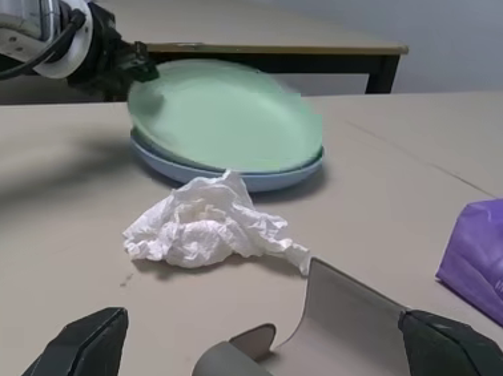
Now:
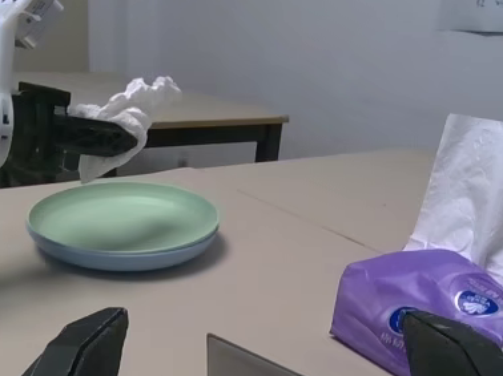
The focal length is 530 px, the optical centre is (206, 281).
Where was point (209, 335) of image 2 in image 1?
[313, 259]
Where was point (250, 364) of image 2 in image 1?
[354, 294]
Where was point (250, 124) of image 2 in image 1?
[364, 53]
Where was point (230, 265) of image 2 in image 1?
[334, 196]
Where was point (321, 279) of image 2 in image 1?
[430, 220]
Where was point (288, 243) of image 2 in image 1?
[396, 180]
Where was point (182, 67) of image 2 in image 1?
out of view
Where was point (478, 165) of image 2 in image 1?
out of view
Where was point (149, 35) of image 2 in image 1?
out of view
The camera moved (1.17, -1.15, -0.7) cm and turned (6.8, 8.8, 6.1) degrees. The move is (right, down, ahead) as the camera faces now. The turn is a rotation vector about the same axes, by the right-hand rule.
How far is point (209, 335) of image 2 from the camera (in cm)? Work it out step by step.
Same point in image 1: (313, 259)
Lens distortion: small
With the camera's turn undone = (313, 259) rotated by (-6.8, -8.8, -6.1) degrees = (231, 315)
Parallax in x = 231 - 209 = 22 px
Pixels from centre = 231 - 206 = 25 px
Depth = (focal length * move right - pixels from centre * move ahead) / parallax = (530 * 1.17 - 25 * (-0.7)) / 22 = (620.1 - (-17.5)) / 22 = 637.6 / 22 = 29.0 cm
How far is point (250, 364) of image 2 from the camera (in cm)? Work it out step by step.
Same point in image 1: (354, 294)
Lens distortion: small
With the camera's turn undone = (354, 294) rotated by (-6.8, -8.8, -6.1) degrees = (274, 345)
Parallax in x = 274 - 250 = 24 px
Pixels from centre = 274 - 206 = 68 px
Depth = (focal length * move right - pixels from centre * move ahead) / parallax = (530 * 1.17 - 68 * (-0.7)) / 24 = (620.1 - (-47.6)) / 24 = 667.7 / 24 = 27.8 cm
